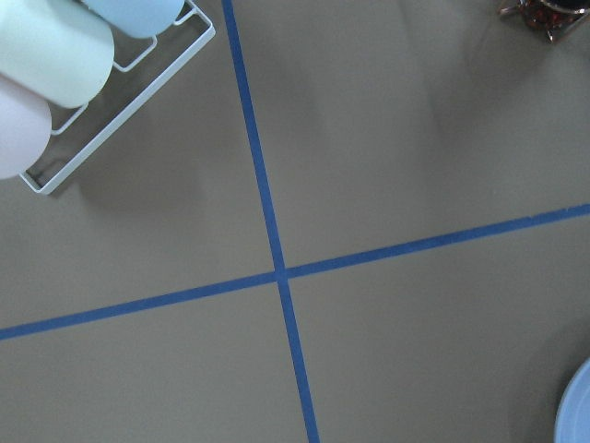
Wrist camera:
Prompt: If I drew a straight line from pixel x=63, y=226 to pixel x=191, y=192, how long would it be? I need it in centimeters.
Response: ~12.6 cm

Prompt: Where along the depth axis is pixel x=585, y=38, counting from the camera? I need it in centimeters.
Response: That's 40.0 cm.

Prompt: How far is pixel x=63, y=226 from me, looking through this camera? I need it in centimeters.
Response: It's roughly 40.5 cm from the lens.

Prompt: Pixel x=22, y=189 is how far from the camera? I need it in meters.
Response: Approximately 0.409 m.

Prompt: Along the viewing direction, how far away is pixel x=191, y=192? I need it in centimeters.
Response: Looks like 40.3 cm.

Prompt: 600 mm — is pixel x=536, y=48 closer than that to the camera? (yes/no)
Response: Yes

